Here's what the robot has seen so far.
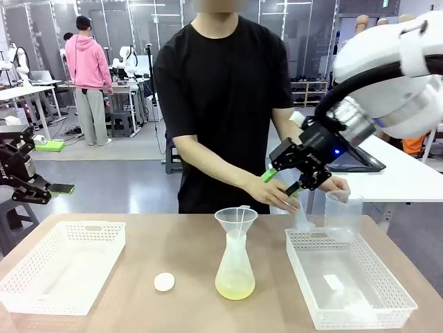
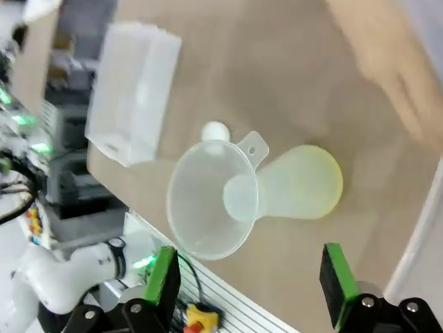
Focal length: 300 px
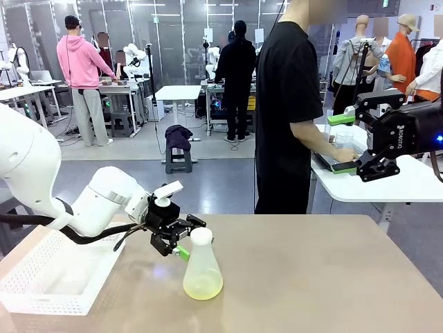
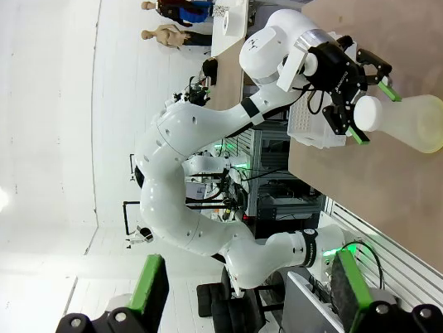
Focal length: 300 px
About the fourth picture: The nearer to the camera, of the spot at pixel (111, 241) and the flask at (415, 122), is the flask at (415, 122).
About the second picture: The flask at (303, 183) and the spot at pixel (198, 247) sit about 212 mm from each other.
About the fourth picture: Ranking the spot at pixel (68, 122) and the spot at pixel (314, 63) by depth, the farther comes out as the spot at pixel (68, 122).
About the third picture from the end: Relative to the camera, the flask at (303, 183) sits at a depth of 416 mm.
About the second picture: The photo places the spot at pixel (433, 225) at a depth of 306 mm.
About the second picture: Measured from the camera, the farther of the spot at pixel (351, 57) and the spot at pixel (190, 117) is the spot at pixel (190, 117).
